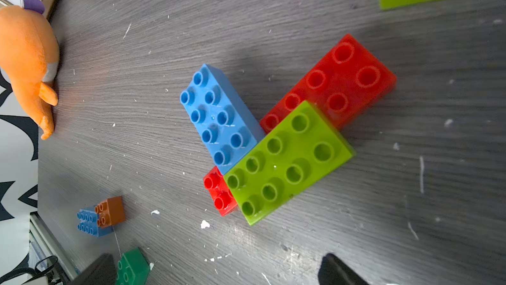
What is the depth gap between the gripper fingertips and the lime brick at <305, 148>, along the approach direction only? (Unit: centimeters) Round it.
That'd be 3 cm.

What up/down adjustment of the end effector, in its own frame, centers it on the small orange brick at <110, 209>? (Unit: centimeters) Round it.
It's 11 cm down.

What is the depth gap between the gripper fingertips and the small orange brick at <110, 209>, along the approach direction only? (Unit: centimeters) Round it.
That'd be 15 cm.

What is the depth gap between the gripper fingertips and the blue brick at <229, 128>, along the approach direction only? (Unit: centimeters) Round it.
That'd be 6 cm.

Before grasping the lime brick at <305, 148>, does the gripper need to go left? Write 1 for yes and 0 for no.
0

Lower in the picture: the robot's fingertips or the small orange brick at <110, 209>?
In the picture, the robot's fingertips appear lower than the small orange brick at <110, 209>.

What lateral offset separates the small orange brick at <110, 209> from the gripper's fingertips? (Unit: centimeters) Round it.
About 15 cm to the left.

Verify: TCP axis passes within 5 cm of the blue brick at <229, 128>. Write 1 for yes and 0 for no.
1

